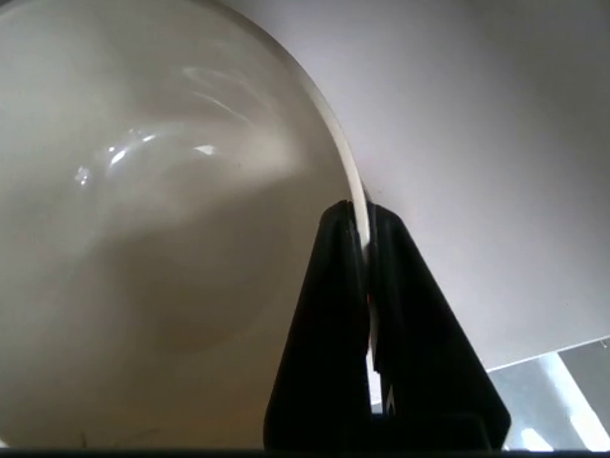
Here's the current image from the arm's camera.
**Question:** The surface at x=41, y=270 is how far from the camera (inches)?
**Answer:** It's 7 inches away.

**Question:** At what distance from the camera does the surface at x=502, y=99 appear (inches)?
**Answer:** The surface at x=502, y=99 sits about 8 inches away.

**Question:** How far from the camera would you say the surface at x=57, y=174 is (inches)?
**Answer:** Looks like 7 inches.

**Question:** What's the distance to the surface at x=464, y=253 from the camera position (inches)?
**Answer:** About 7 inches.

**Question:** Judging from the image, how far is the surface at x=198, y=150 from the surface at x=502, y=99 (inches)?
**Answer:** Somewhere around 6 inches.

**Question:** Let me know the depth of the surface at x=270, y=257. Give it in inches.
**Answer:** It's about 7 inches away.

**Question:** Tell me how far into the scene the surface at x=198, y=150 sits, measured from the camera. Give it in inches.
**Answer:** 7 inches, roughly.

